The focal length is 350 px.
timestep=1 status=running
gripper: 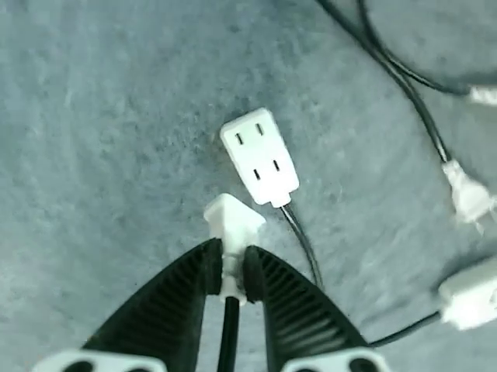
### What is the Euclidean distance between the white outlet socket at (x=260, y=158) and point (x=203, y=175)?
Approx. 3.9 centimeters.

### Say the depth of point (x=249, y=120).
Approx. 18.5 centimeters.

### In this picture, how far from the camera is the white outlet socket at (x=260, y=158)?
Approx. 19.0 centimeters.

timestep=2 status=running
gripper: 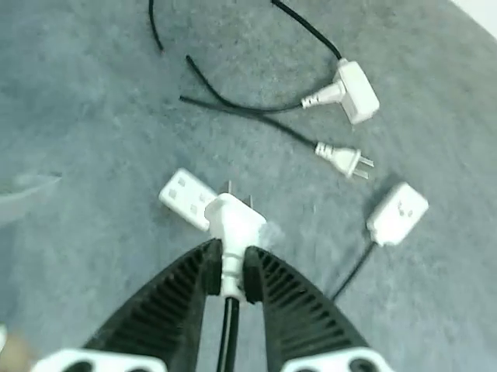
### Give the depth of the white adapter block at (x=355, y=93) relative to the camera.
Approx. 30.3 centimeters.

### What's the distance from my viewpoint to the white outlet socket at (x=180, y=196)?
Approx. 28.2 centimeters.

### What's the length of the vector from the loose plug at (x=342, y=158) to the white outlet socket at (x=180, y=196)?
Approx. 14.4 centimeters.

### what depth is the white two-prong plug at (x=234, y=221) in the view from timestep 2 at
Approx. 14.1 centimeters.

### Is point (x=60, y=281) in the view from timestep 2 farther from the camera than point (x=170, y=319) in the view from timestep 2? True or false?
True.

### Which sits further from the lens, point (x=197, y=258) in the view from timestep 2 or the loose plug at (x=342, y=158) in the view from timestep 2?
The loose plug at (x=342, y=158) in the view from timestep 2.

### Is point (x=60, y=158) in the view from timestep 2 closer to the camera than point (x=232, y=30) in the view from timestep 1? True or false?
False.

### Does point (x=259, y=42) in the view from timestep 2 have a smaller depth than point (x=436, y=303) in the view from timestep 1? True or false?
False.

